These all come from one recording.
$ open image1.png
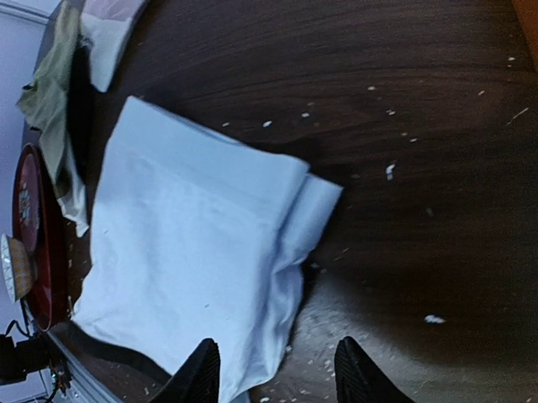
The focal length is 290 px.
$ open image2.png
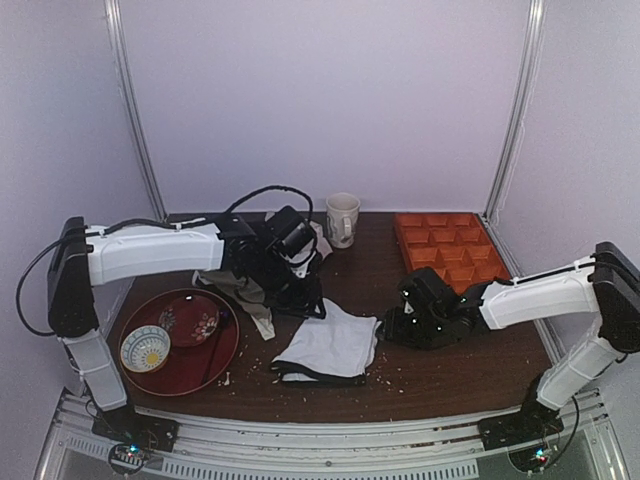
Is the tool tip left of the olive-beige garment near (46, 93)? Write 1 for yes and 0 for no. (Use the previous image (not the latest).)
0
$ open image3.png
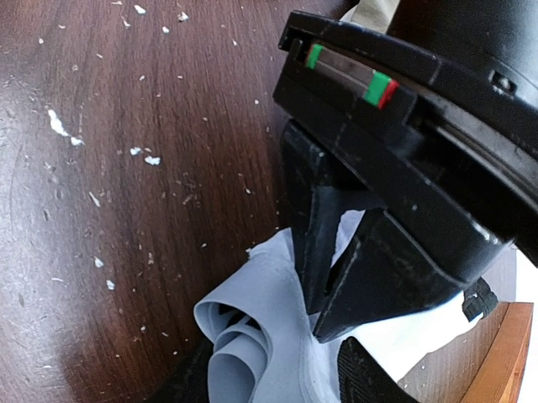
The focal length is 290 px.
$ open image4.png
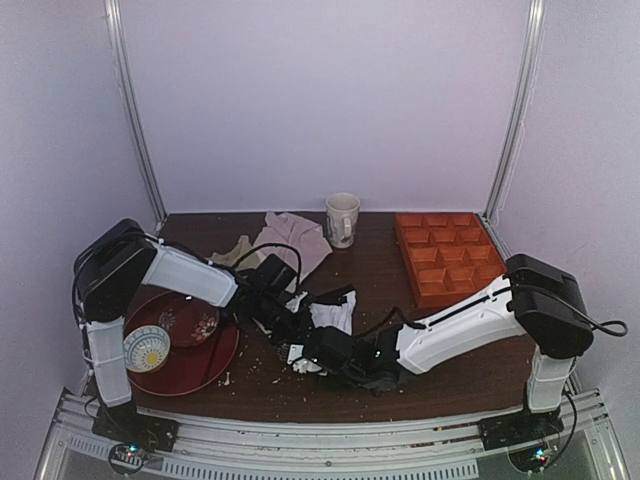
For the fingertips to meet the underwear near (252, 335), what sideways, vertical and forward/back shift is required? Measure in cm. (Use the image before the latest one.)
Left: 0.8 centimeters, up: 1.3 centimeters and back: 0.2 centimeters.
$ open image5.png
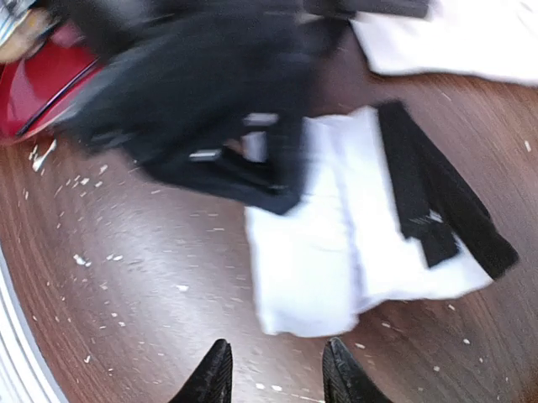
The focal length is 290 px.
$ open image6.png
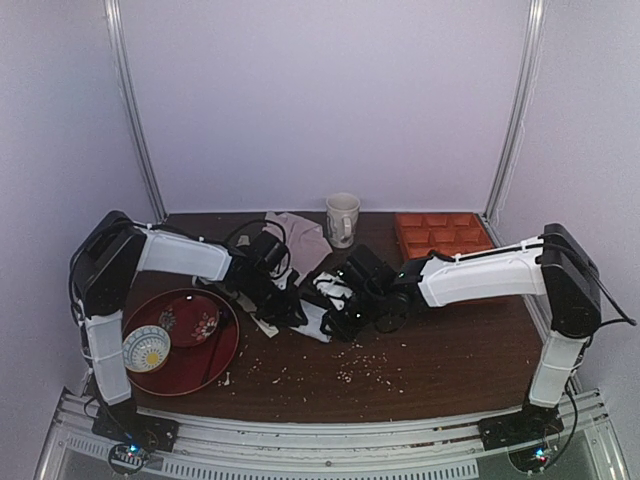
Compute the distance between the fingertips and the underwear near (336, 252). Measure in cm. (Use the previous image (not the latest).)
~5.7 centimeters.
